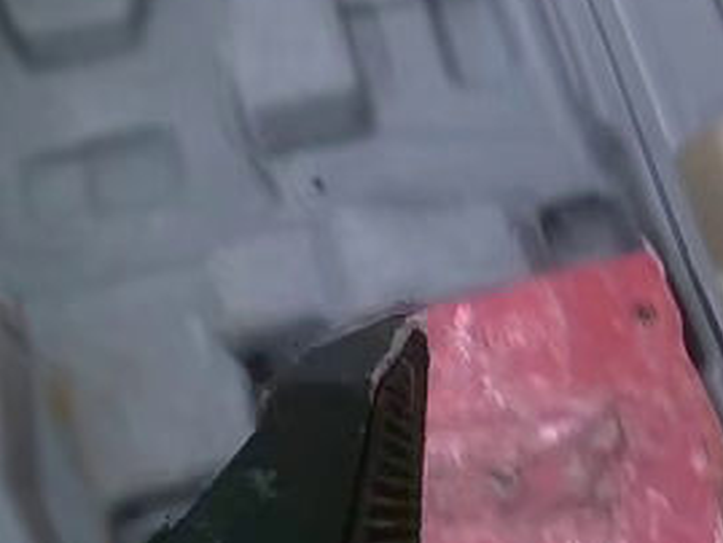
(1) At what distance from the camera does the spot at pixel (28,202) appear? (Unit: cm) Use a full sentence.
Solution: The spot at pixel (28,202) appears at a camera distance of 17.4 centimetres.
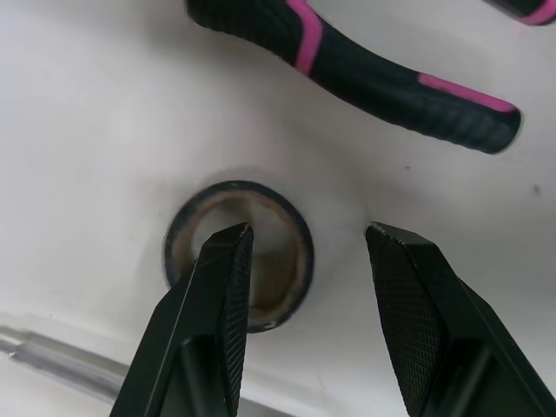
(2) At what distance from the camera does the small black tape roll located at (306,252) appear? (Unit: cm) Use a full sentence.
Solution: The small black tape roll located at (306,252) appears at a camera distance of 9.5 centimetres.
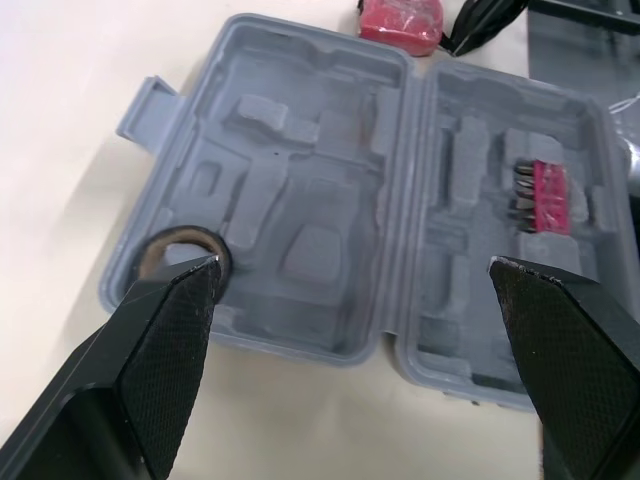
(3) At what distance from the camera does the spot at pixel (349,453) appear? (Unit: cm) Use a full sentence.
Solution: The spot at pixel (349,453) appears at a camera distance of 16.2 centimetres.
